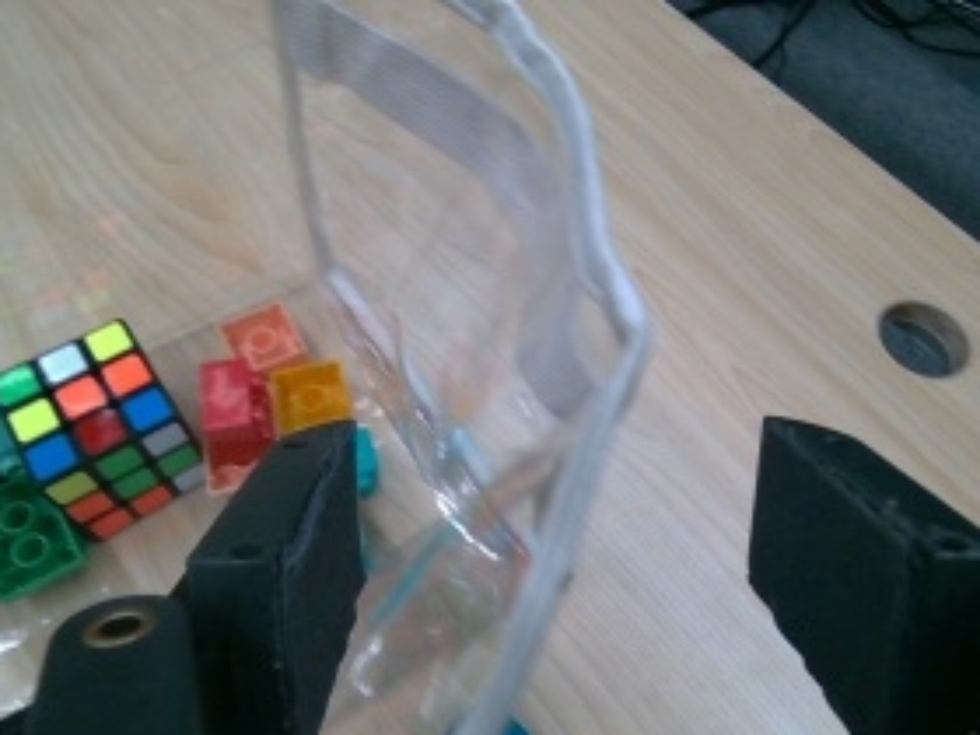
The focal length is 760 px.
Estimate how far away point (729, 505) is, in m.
0.346
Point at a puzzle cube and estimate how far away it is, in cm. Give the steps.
Position in the image: (110, 453)
Edges: (52, 351), (144, 512)
Span in pixels = √((144 - 52)² + (512 - 351)²) = 185 px
True span ≈ 7.3 cm
Distance = focal length · true span / span in pixels = 760 · 7.3 / 185 = 30.0 cm
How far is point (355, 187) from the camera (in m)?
0.420
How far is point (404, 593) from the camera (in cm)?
31.6
